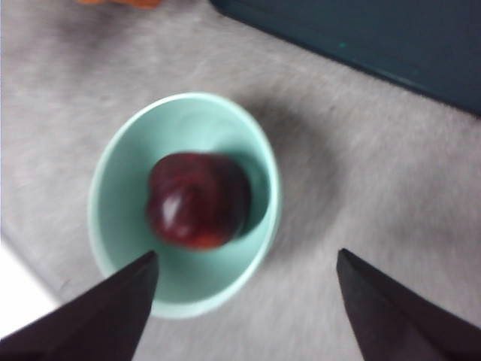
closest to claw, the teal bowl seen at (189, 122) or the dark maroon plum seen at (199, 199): the dark maroon plum
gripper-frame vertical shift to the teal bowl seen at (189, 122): up: 2.8 cm
